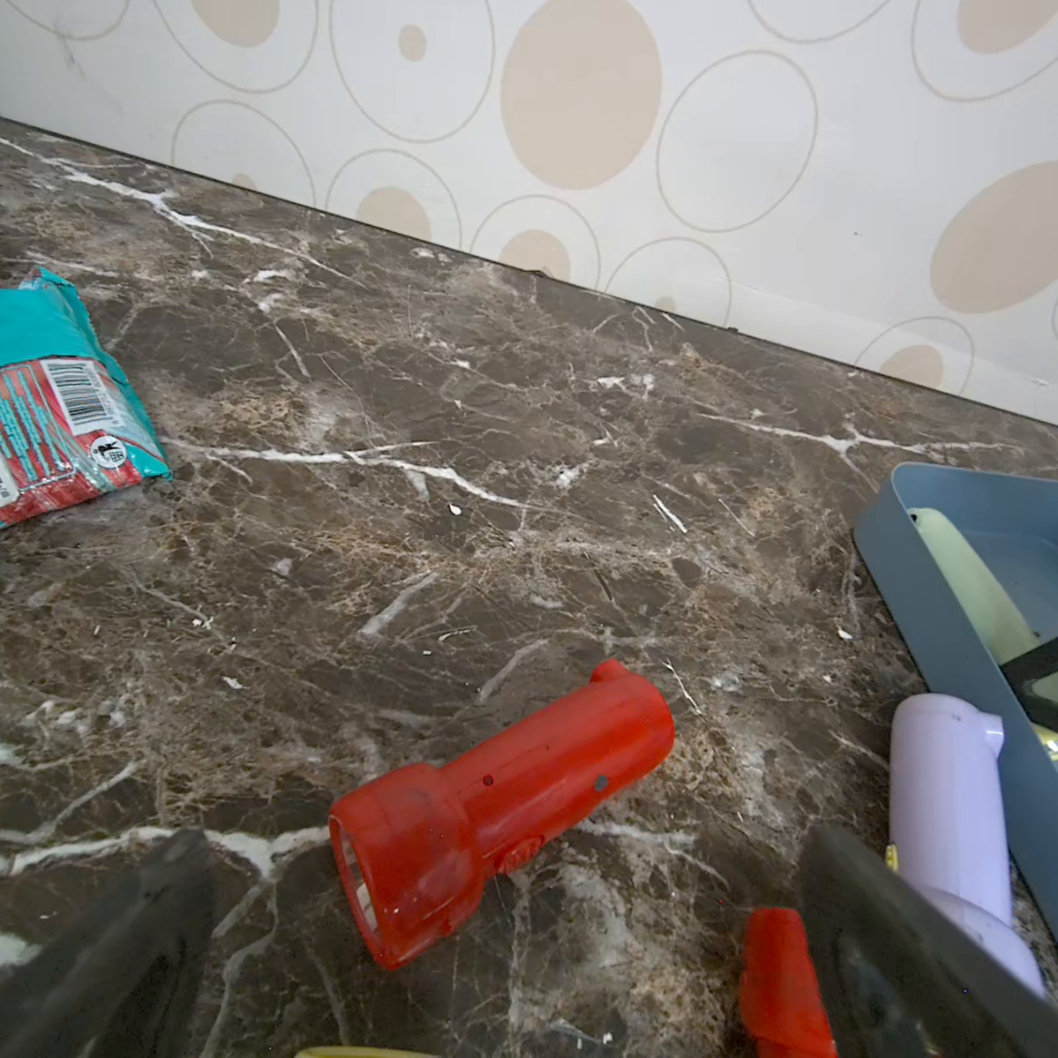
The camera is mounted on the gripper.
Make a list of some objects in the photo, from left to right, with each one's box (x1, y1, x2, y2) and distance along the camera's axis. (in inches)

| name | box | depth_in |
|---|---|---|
| red plastic object | [329, 659, 674, 969] | 6.4 |
| red plastic object | [739, 908, 837, 1058] | 6.9 |

